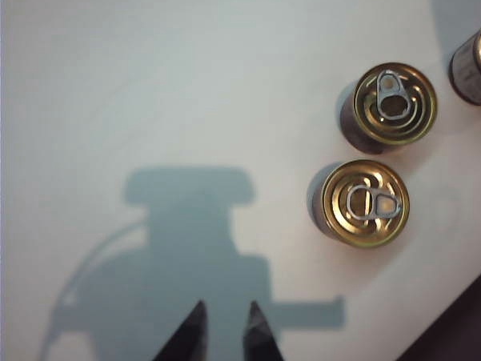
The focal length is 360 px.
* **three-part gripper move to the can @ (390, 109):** right 8.7 centimeters; up 0.2 centimeters; forward 15.4 centimeters
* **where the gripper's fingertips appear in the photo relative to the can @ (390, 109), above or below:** below
